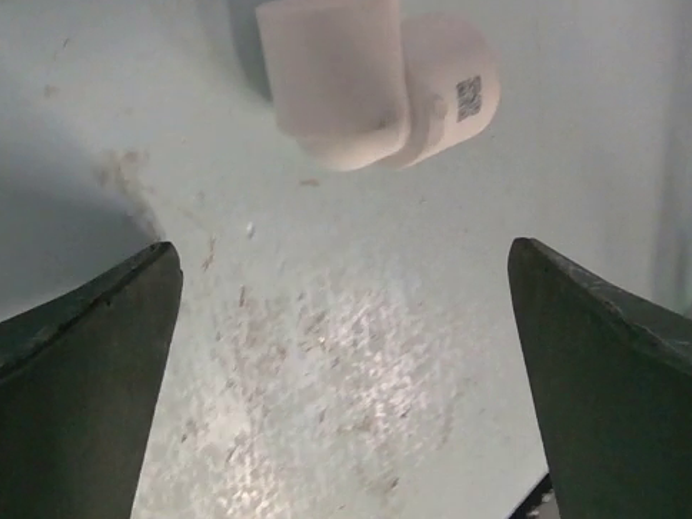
(1) What's the forward offset of the short white elbow fitting from the fingertips along the tool axis? (in m)
Solution: about 0.025 meters
(2) Does the hand's line of travel pass the short white elbow fitting at a distance of 0.015 meters or less? Reply YES or NO.
Solution: NO
